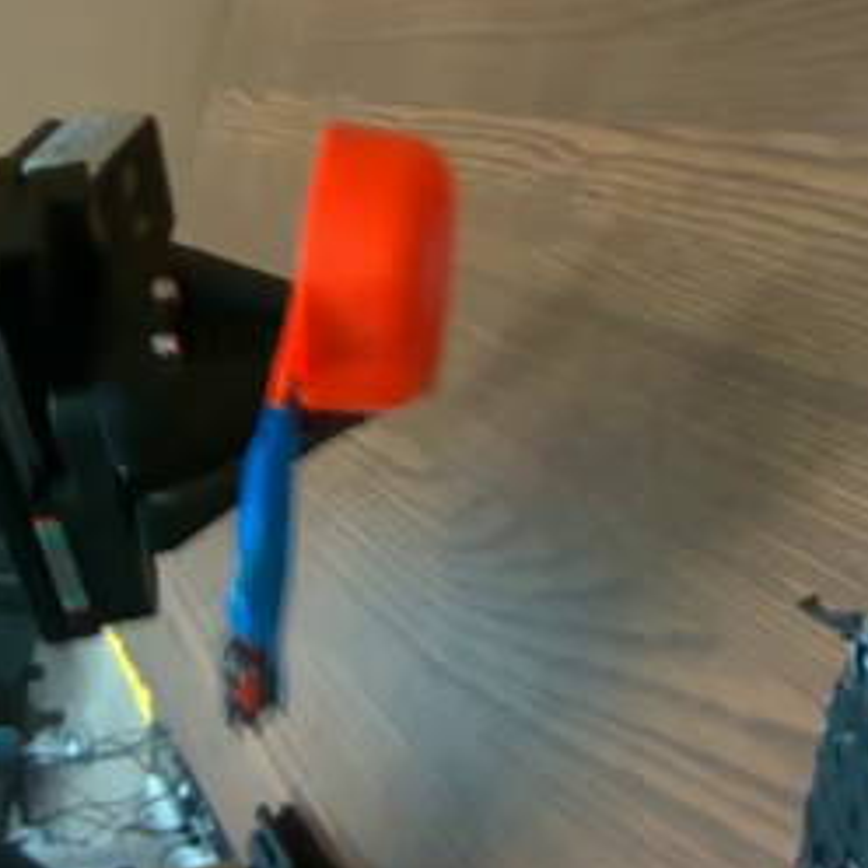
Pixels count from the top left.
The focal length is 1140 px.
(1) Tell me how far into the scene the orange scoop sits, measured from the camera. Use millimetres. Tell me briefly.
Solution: About 228 mm from the camera.
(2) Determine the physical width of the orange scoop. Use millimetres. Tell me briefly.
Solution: Around 32 mm, I'd say.
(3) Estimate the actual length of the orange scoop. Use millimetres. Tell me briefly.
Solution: About 58 mm.
